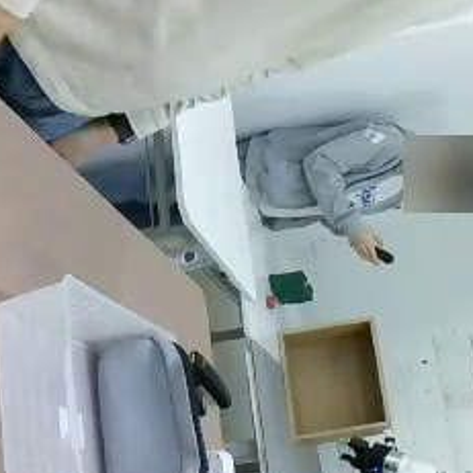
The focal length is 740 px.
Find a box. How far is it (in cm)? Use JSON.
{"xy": [332, 361], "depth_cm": 238.2}
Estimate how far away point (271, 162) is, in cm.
262.1
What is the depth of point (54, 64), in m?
0.782
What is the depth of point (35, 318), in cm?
58.0
